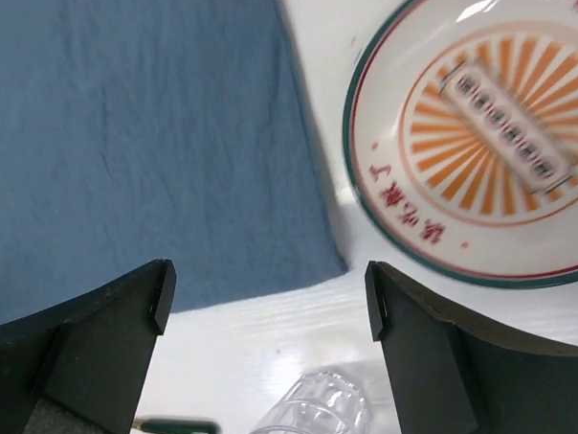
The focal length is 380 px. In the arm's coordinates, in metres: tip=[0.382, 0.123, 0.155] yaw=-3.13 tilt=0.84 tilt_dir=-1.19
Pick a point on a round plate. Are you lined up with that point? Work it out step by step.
Round plate: at (462, 117)
Spot straight below the gripper: (346, 230)
Error right in the image ≈ 0.075 m
Error up in the image ≈ 0.078 m
Image right, in the arm's axes = (cos(yaw), sin(yaw)) = (cos(-3.13), sin(-3.13)) = (-1.000, -0.012)
Image up, in the arm's axes = (-sin(yaw), cos(yaw)) = (0.012, -1.000)
Move = error right × image right + error up × image up = 0.075 × (-1.000, -0.012) + 0.078 × (0.012, -1.000) = (-0.074, -0.079) m
Goal = tip + move = (0.382, 0.123) + (-0.074, -0.079) = (0.308, 0.044) m
Distance to move = √((-0.074)² + (-0.079)²) = 0.108 m
Lined up (within 0.02 m)? 0.108 ≥ 0.02, so no
